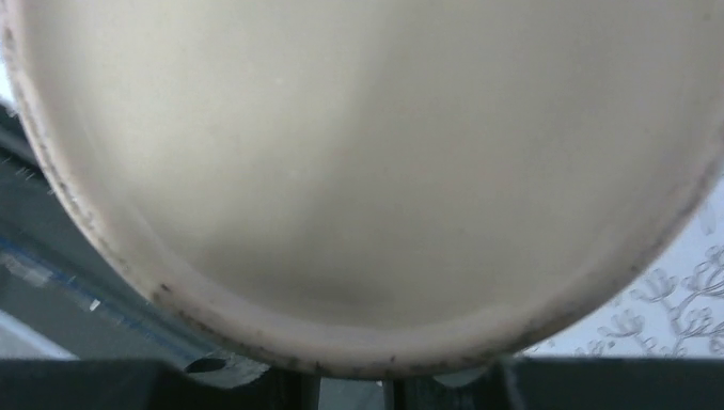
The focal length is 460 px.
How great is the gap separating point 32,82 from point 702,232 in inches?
8.85

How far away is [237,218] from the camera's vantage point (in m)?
0.051

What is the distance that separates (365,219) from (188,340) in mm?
264

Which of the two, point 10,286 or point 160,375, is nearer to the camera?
point 160,375

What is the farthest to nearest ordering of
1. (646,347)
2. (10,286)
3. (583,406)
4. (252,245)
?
(10,286) > (646,347) > (252,245) > (583,406)

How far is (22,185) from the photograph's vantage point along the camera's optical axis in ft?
0.897

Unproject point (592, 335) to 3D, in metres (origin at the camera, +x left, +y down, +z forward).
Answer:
(-0.108, 0.061, 0.215)

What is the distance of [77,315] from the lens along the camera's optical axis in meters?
0.294

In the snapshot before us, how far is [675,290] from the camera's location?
0.199 meters

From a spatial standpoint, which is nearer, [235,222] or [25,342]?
[235,222]

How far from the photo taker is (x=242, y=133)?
0.164 feet

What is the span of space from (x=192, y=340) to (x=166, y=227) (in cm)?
25.1

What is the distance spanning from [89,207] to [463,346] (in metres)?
0.047

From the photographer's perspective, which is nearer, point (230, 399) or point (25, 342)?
point (230, 399)

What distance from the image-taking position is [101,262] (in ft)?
0.907

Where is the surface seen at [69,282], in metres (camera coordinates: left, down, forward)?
(0.186, 0.049, 0.287)

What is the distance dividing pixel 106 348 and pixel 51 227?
8.6 cm

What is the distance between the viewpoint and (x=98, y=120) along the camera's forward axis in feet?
0.165

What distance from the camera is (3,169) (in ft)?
0.896

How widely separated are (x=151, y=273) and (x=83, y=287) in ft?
0.924

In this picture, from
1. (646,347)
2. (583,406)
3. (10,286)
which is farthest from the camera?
(10,286)

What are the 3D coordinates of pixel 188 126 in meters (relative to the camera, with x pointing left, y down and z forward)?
(0.019, -0.008, 0.050)

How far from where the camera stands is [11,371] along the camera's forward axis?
33mm
